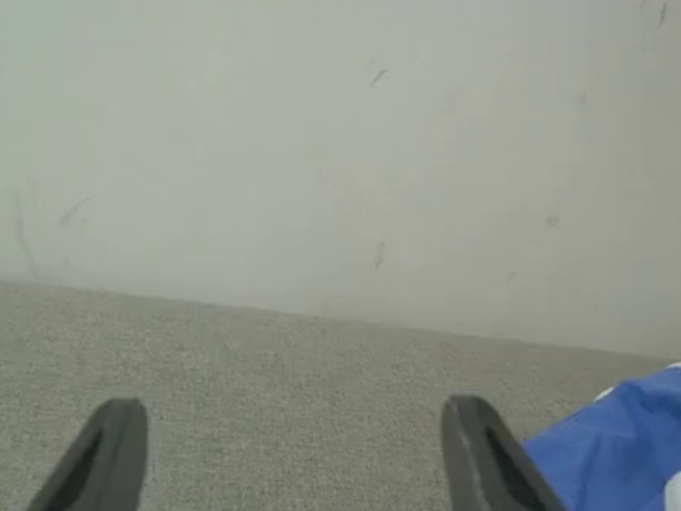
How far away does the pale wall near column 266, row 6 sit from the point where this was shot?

0.504 m

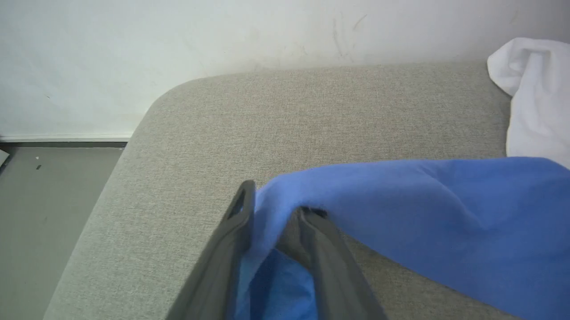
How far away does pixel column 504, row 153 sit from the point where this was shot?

0.193 m

